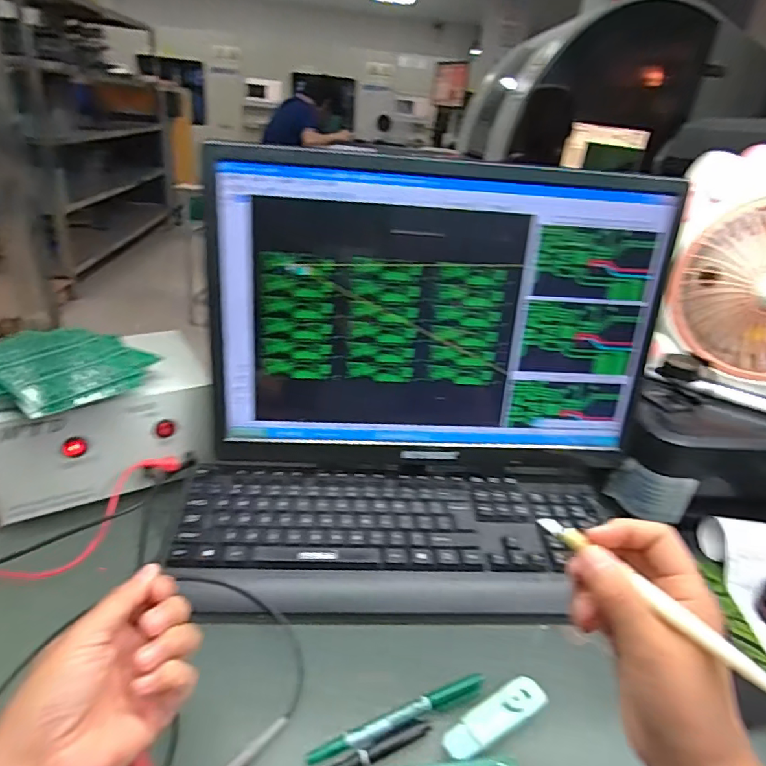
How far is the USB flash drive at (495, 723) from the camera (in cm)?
36.4
